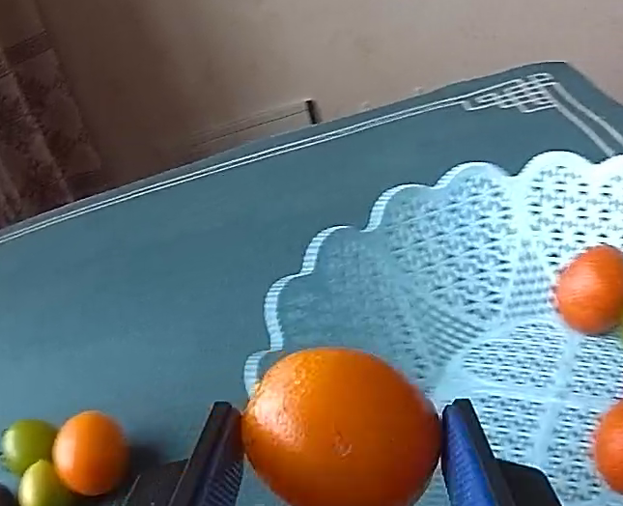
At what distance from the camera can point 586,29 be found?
138.3cm

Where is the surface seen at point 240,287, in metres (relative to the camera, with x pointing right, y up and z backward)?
(-0.045, -0.022, -0.376)

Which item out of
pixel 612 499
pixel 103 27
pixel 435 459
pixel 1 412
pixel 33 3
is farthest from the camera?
pixel 103 27

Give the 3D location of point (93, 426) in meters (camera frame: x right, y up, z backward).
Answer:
(-0.104, -0.081, -0.259)

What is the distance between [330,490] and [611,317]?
166mm

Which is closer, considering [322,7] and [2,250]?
[2,250]

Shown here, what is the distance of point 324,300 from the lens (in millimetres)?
251

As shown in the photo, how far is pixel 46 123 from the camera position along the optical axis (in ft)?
4.568

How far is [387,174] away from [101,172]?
4.227 feet

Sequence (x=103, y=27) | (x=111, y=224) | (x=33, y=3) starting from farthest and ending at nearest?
(x=103, y=27) > (x=33, y=3) > (x=111, y=224)

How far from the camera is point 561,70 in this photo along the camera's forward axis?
1.646 ft

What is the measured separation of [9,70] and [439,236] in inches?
44.18

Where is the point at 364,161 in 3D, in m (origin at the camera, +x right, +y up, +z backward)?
(0.042, 0.073, -0.469)

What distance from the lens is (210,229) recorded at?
0.455 m

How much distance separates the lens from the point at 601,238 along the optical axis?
0.263m

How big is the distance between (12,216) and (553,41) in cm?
136.1

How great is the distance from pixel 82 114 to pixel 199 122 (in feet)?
1.085

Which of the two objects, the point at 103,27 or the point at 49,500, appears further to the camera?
the point at 103,27

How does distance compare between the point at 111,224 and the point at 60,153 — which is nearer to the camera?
the point at 111,224

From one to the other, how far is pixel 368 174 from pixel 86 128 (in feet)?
4.282

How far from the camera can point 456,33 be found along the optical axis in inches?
55.40

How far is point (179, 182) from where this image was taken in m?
0.563

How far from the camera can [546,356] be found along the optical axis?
0.240m
